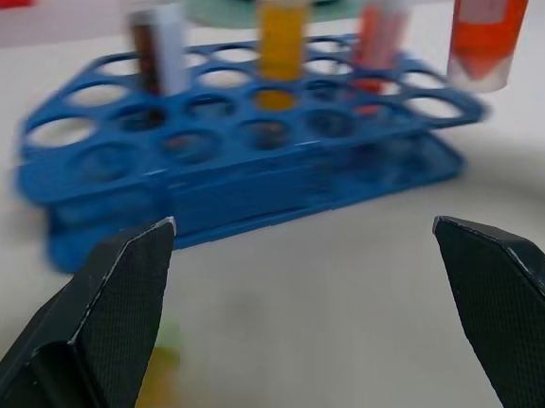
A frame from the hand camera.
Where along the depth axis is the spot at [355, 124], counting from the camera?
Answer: 19.4 cm.
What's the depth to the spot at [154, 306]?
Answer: 8.6 cm.
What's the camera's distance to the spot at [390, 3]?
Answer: 22.3 cm.
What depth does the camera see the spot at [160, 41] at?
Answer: 18.4 cm.
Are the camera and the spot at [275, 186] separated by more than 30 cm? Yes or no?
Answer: No.
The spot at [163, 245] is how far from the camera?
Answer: 9.5 cm.
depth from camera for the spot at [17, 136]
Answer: 23.2 cm.
